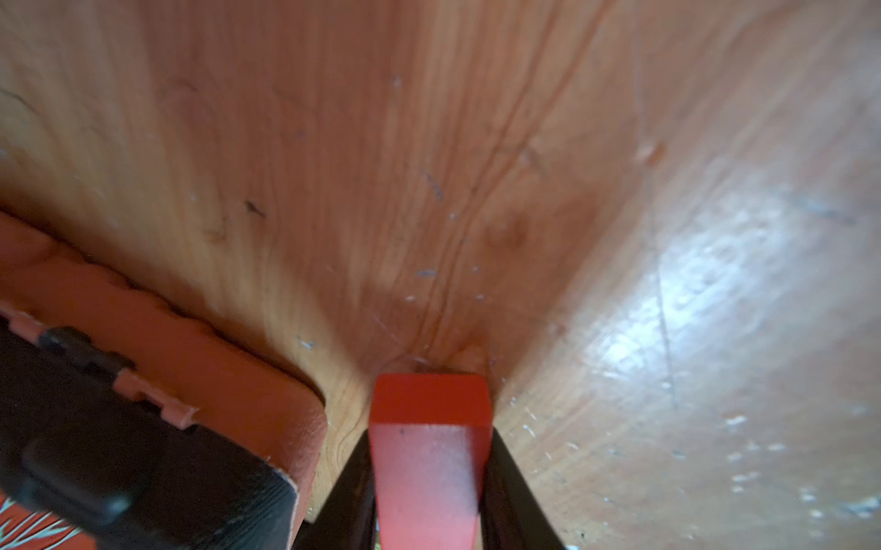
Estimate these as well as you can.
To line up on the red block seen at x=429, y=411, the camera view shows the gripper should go up.
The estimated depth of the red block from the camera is 75 mm.
